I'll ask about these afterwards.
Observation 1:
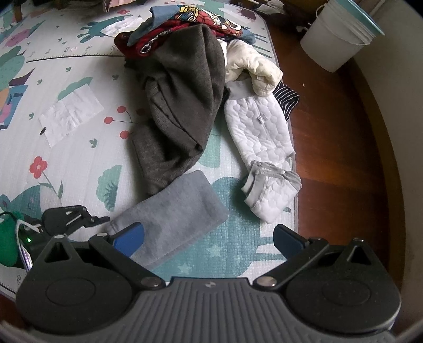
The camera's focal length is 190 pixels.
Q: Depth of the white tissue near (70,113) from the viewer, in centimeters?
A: 41
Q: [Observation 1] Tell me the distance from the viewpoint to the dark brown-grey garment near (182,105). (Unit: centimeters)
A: 41
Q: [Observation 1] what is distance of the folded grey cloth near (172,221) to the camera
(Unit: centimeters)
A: 37
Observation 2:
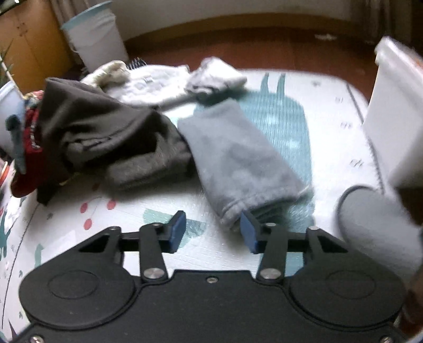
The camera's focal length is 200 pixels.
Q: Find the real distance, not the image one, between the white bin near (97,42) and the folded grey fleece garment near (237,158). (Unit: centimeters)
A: 114
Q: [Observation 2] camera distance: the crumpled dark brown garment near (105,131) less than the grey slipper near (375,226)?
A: Nope.
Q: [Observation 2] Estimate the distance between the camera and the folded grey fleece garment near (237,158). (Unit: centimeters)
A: 26
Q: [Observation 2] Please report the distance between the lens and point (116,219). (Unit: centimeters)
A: 30
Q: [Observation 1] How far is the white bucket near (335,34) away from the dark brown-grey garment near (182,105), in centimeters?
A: 91
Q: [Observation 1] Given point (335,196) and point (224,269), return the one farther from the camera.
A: point (335,196)
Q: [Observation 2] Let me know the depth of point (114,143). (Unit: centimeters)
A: 32
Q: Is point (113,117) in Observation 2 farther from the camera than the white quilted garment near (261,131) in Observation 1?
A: Nope.
